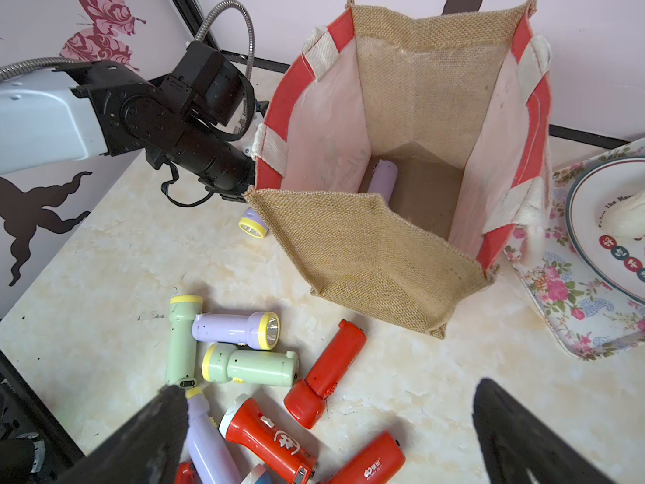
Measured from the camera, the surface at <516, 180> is 0.213 meters away.
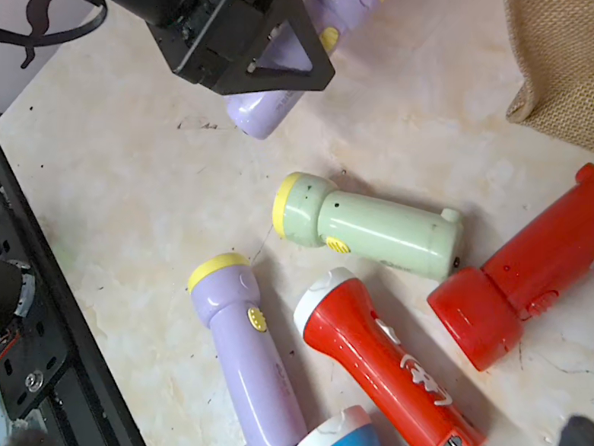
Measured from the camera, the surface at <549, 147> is 0.319 meters away.
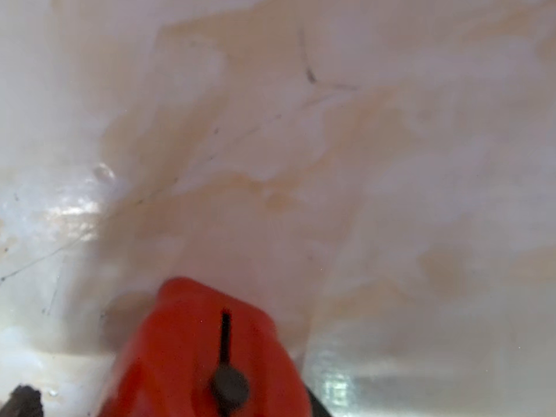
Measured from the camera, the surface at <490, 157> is 0.078 meters away.
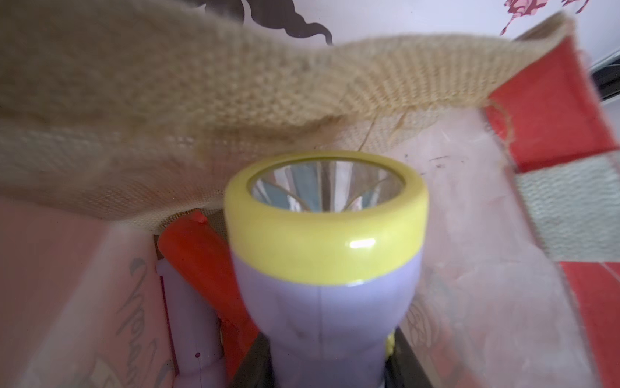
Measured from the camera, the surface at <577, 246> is 0.095 meters away.
